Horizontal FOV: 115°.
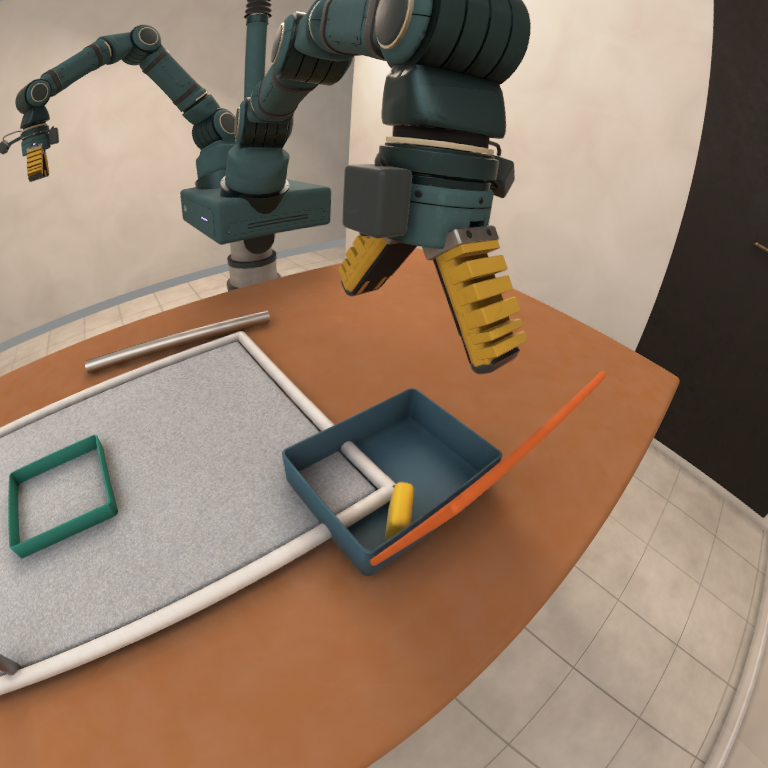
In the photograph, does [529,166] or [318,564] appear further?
[529,166]

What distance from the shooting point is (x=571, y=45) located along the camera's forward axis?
1.07 meters

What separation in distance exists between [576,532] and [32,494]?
62.6 cm

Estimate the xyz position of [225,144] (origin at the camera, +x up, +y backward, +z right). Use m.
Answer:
(0.662, -0.848, -0.438)

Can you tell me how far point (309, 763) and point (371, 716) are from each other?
0.06 m

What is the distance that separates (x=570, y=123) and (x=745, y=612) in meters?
2.18

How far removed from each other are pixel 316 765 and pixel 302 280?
837mm

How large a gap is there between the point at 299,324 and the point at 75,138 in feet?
9.05

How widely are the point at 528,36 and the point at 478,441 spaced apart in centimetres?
36.1

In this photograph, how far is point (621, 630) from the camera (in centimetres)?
86.8

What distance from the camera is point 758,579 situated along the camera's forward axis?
2.948ft

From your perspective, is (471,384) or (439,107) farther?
(471,384)

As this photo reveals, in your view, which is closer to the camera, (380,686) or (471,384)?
(380,686)

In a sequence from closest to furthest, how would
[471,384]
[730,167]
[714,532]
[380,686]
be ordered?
[380,686] < [471,384] < [730,167] < [714,532]

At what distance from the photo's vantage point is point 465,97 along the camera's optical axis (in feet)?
0.51

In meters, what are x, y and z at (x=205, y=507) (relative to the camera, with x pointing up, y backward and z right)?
(-0.123, -0.340, -0.178)

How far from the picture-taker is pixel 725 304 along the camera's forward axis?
1.07 metres

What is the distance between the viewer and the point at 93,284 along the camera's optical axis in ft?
7.60

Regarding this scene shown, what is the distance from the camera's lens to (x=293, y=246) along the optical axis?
134.70 inches

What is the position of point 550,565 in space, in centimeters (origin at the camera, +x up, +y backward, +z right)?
(-17.8, -32.2, 16.4)

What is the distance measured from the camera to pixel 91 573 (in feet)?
0.84

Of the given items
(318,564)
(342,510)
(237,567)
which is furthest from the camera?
(342,510)

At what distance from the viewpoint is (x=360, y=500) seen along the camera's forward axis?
0.37m
